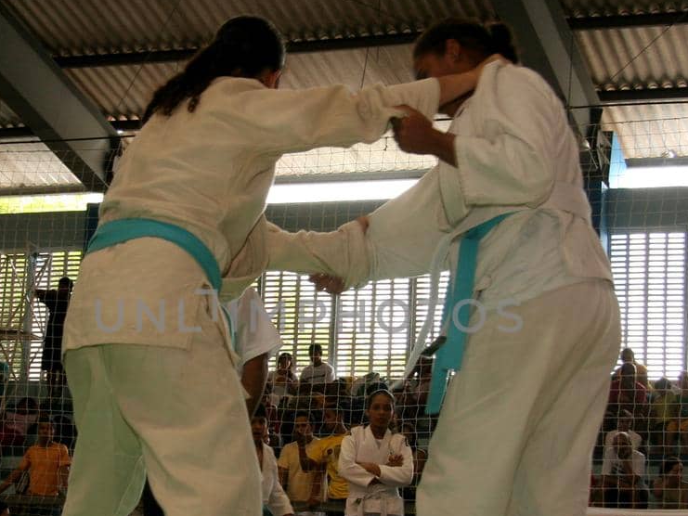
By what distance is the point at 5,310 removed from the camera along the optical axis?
12.2 m

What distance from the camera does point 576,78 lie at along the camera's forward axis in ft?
39.5

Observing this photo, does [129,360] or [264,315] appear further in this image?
[264,315]

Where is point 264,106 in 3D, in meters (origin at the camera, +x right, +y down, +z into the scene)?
(-0.17, -0.32, 2.80)

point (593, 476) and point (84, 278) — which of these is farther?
point (593, 476)

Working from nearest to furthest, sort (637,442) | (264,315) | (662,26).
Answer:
1. (264,315)
2. (637,442)
3. (662,26)

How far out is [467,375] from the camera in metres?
2.79

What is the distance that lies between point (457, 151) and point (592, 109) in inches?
362

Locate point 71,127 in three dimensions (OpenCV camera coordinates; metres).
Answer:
(-2.77, -1.32, 13.35)

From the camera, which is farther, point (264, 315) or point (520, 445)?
point (264, 315)

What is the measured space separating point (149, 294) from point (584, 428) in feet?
3.20

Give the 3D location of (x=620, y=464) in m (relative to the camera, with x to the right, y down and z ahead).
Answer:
(1.92, 1.44, 9.15)

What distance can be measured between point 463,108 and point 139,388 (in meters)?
1.00

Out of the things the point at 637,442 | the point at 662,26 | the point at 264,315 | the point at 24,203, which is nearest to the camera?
the point at 264,315

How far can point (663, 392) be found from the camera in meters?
9.74

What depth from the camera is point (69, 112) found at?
13307 mm

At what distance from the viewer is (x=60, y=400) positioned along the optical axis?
1045 centimetres

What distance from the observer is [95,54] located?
13.2 metres

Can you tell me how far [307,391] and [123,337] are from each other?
27.8ft

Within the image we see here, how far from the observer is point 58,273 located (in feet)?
46.6

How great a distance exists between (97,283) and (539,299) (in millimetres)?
940

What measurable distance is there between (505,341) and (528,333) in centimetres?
5

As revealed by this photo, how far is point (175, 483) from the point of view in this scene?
2558 millimetres
